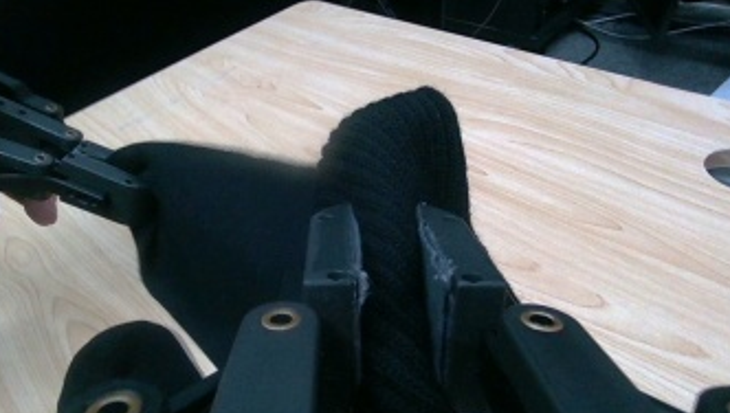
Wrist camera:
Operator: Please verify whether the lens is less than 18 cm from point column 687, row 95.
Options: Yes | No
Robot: No
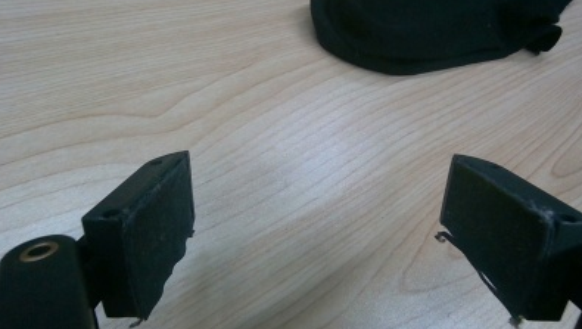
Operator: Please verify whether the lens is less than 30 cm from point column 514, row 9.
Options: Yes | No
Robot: Yes
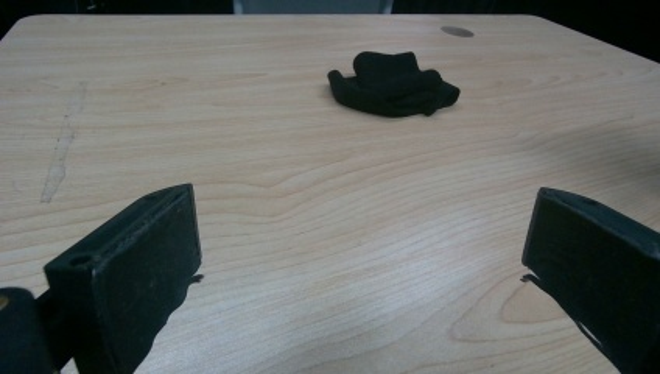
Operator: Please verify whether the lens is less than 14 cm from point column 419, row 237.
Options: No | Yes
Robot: No
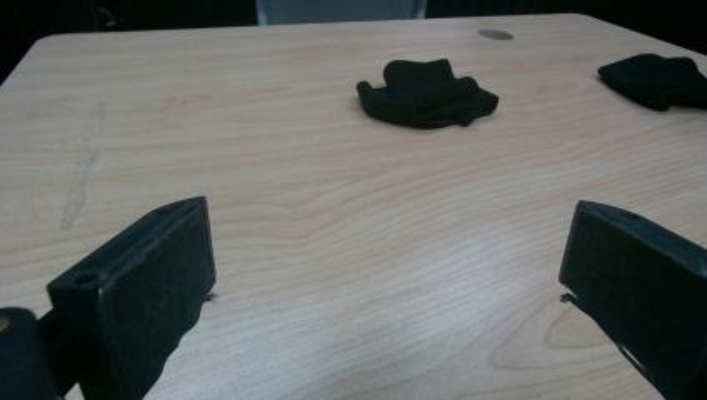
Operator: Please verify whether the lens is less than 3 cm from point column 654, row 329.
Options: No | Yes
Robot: No
